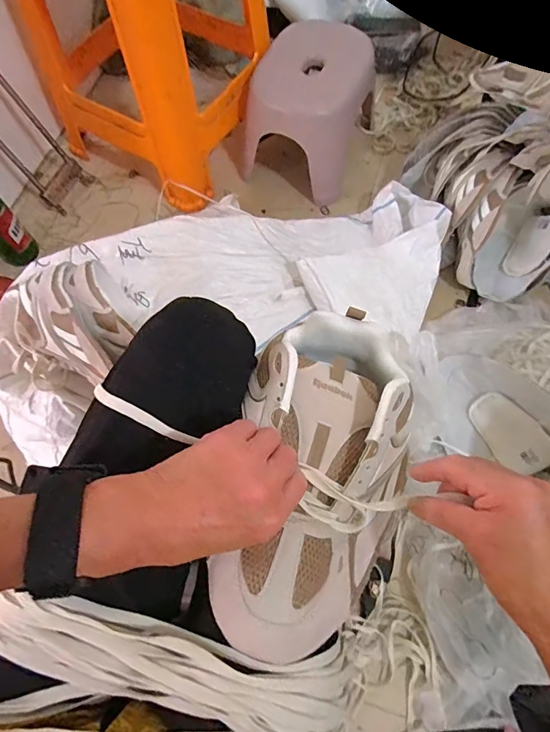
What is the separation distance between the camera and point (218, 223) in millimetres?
759

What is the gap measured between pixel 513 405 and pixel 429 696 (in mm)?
424

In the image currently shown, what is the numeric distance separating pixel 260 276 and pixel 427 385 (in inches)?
13.15

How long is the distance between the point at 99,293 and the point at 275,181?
49.7cm

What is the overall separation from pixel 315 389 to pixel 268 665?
0.633 ft

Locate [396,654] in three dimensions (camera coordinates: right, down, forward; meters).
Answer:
(0.171, 0.407, 0.598)

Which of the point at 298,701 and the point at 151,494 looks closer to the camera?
the point at 151,494

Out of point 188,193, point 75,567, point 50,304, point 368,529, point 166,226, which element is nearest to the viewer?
point 75,567

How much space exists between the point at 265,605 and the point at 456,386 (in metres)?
0.53

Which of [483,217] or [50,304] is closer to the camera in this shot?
[50,304]

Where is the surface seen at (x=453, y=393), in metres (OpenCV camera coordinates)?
(0.294, 0.045, 0.700)

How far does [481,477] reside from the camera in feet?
0.82

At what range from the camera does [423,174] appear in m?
0.86

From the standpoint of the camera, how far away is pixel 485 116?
2.660 ft

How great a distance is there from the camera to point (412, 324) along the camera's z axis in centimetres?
72.8

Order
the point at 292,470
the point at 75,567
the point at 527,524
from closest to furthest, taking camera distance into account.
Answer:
the point at 75,567, the point at 527,524, the point at 292,470

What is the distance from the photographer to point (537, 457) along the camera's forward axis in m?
0.63

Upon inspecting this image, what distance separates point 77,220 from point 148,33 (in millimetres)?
374

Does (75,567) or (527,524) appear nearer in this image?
(75,567)

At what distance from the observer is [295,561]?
0.29m

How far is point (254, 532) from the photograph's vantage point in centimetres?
23.6

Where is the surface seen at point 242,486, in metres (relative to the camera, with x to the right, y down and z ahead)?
(-0.018, 0.068, 0.239)

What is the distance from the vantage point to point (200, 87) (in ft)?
3.62
